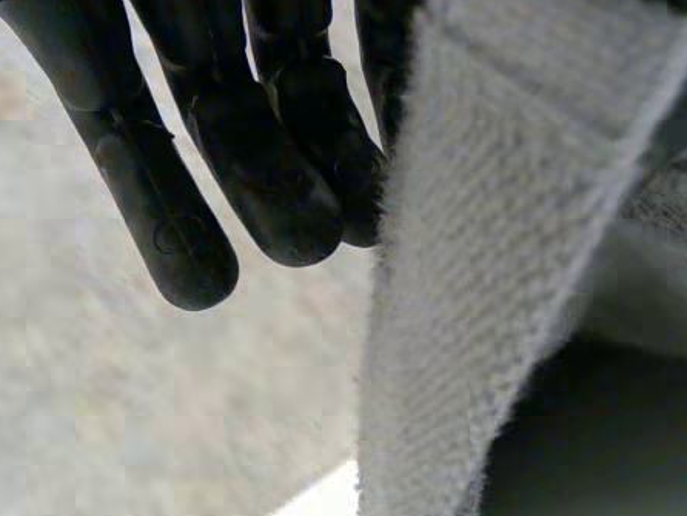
Distance between the point at column 60, row 452 and the point at column 328, row 316 please
In cm, please.
23.8
What's the camera depth reading for the point at column 60, row 452? In cm, please.
45.6
Could you estimate how far the point at column 117, row 321 is from the camera? In cm, please.
48.2
How far is the point at column 67, row 170 from where the picture was taken? In cm, please.
48.2
For the point at column 328, row 316 and the point at column 14, row 487, whose distance to the camera is larger?
point at column 328, row 316
The point at column 48, row 419 is how far from the camera? In cm, please.
45.6
